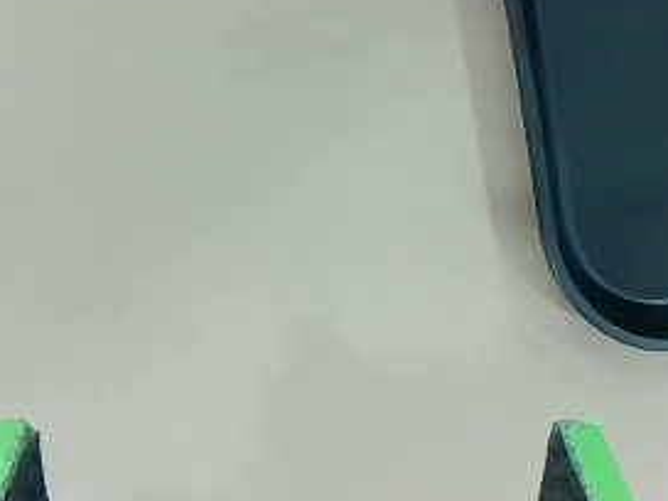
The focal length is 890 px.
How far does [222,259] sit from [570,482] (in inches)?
7.51

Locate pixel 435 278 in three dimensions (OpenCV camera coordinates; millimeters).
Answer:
(36, 10, 309)

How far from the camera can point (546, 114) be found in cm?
29.6

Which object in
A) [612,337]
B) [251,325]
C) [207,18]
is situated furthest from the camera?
[612,337]

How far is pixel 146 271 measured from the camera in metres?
0.292

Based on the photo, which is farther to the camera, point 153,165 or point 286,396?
point 286,396

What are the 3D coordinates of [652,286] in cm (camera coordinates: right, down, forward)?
(11.9, 1.4, 32.0)

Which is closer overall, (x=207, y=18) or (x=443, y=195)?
(x=207, y=18)

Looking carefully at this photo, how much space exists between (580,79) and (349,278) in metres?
0.106

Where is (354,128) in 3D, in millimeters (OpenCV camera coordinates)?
(7, -40, 293)

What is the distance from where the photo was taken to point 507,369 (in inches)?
12.63

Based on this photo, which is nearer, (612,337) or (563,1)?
(563,1)

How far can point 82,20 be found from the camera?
0.889 ft

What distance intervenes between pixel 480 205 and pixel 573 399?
86mm

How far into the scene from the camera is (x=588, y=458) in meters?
0.121

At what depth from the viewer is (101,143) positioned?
0.920 feet

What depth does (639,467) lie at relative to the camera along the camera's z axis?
1.119 ft

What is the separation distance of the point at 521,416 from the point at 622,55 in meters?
0.138

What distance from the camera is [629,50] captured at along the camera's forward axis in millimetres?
299

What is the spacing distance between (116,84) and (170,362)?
9.5 centimetres

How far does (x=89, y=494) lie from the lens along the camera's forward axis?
1.001 feet

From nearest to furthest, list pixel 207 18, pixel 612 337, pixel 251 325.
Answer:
pixel 207 18, pixel 251 325, pixel 612 337
